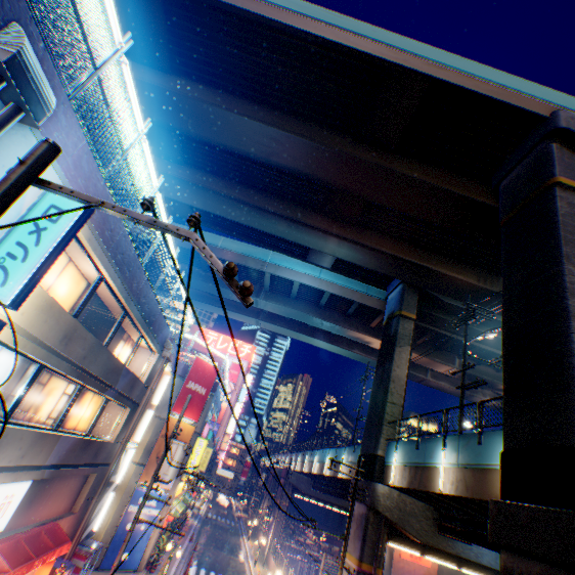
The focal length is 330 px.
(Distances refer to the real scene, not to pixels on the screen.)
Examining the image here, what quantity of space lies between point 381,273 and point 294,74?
57.6ft

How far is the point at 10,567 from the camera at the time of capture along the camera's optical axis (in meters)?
8.40

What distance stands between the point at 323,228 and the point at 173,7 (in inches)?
594

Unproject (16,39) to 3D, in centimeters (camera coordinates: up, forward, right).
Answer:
(374, 506, -409)

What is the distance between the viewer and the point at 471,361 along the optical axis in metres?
35.5

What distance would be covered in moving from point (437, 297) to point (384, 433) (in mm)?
11911

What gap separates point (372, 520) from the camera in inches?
751

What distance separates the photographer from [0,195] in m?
3.17

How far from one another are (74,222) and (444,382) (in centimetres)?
4261

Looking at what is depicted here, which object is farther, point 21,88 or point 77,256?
point 77,256

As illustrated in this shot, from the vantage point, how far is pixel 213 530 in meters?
38.9

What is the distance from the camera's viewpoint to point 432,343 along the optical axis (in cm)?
3492

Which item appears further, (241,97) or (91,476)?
(241,97)

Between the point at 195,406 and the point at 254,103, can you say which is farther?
the point at 195,406

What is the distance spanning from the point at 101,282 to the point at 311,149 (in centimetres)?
1411

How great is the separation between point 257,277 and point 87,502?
23.6 metres

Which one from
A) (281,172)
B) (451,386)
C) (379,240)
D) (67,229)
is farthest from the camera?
(451,386)

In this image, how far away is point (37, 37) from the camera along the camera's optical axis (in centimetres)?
565

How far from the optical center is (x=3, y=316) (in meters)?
6.69

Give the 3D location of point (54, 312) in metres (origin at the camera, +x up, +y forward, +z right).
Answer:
(-0.65, 8.21, -5.92)

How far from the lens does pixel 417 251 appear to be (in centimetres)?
2541

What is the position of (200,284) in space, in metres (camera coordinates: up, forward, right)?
(0.23, 36.33, -9.75)

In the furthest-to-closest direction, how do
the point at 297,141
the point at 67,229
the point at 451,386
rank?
the point at 451,386, the point at 297,141, the point at 67,229
